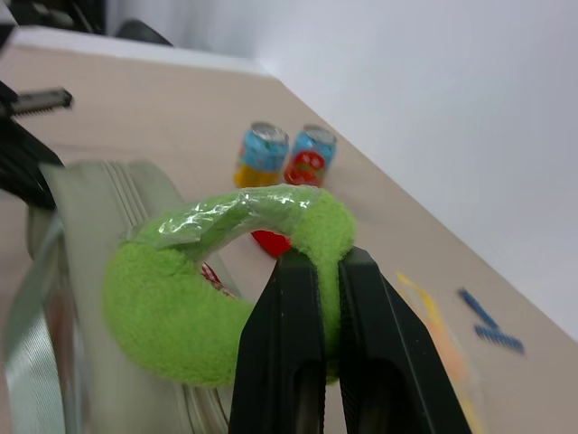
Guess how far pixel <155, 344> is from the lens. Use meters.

Its depth is about 0.086 m.

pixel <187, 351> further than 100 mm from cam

no

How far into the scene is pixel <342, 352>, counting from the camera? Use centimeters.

Estimated at 7.1 cm.

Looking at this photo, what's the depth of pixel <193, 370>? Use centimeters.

Its depth is about 8.4 cm.

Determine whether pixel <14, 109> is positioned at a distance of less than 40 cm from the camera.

yes

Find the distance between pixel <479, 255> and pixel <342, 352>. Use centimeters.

Just about 64.0 cm.

